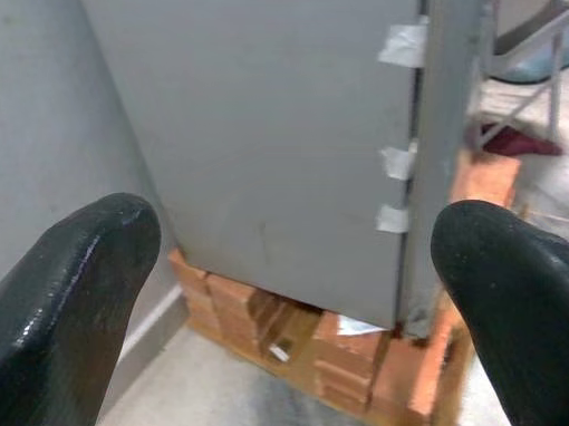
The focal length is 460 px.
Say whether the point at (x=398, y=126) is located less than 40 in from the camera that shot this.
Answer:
Yes.
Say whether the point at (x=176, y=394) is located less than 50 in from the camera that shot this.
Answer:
Yes.
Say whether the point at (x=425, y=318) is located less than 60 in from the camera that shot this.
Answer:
Yes.
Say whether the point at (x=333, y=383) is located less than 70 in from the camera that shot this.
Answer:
Yes.
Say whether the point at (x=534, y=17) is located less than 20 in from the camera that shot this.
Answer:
No.
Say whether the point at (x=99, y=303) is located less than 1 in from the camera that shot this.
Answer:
No.
